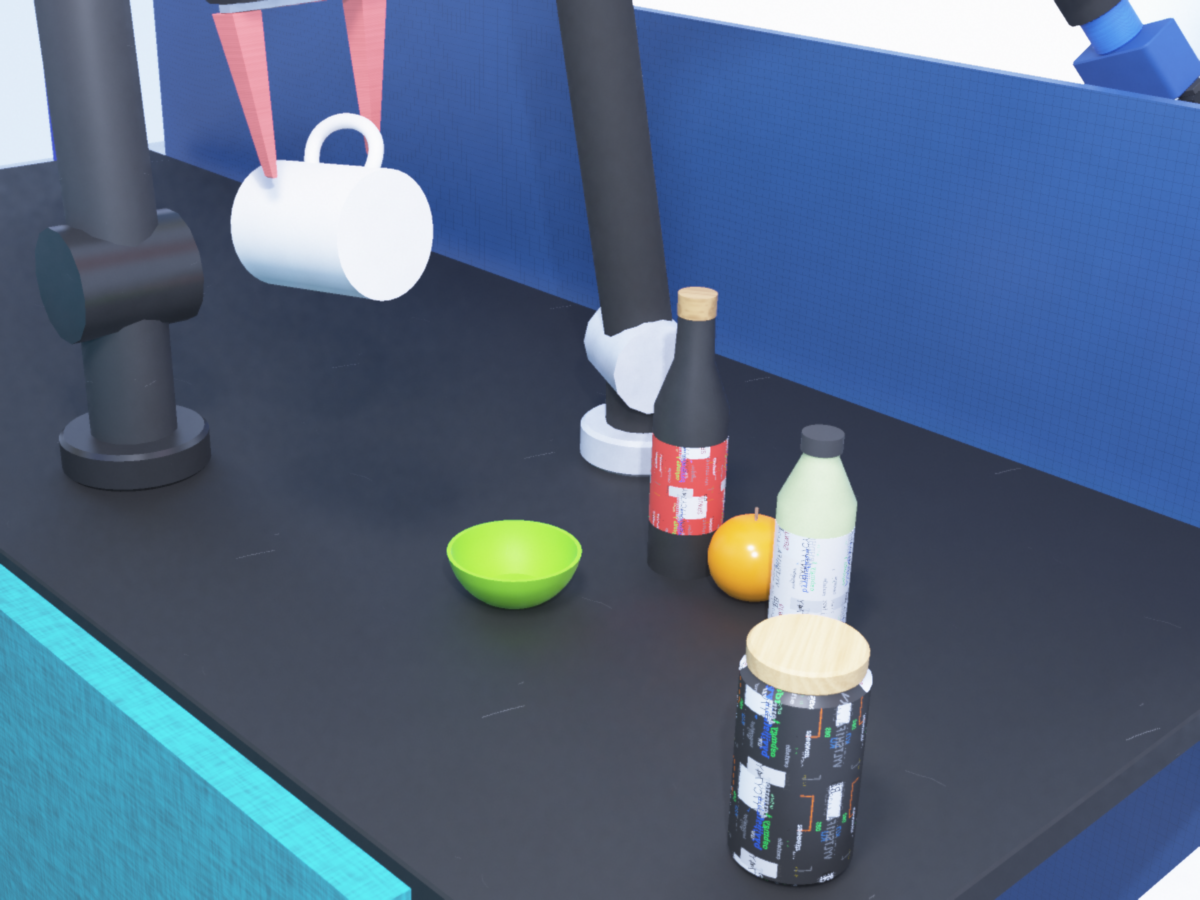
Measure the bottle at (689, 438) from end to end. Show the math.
True span ≈ 23.7 cm
Opposite edges: (683, 579), (697, 287)
Apparent span = sqrt((697 - 683)^2 + (579 - 287)^2) = 292 px
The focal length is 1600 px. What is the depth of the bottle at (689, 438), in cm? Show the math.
Depth = focal length * true span / apparent span = 1600 * 23.7 / 292 = 129.9 cm
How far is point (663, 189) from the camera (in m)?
1.828
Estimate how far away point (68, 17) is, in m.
1.282
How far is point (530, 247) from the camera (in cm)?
202.6
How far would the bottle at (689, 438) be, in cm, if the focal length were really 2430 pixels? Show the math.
Depth = focal length * true span / apparent span = 2430 * 23.7 / 292 = 197.2 cm
